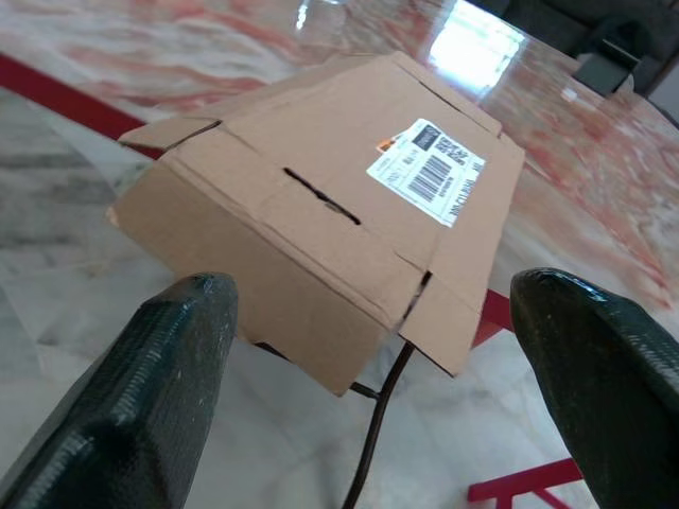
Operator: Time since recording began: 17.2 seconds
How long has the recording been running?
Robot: The recording has been running for 17.2 seconds.
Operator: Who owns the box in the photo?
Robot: I can't tell from the photo who owns the box.
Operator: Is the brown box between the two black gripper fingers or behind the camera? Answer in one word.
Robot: Between
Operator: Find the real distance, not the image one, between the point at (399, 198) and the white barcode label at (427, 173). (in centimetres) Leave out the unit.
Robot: 4.1
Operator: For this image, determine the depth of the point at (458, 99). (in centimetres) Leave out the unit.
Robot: 35.2
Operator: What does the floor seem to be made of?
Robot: Polished marble or similar stone
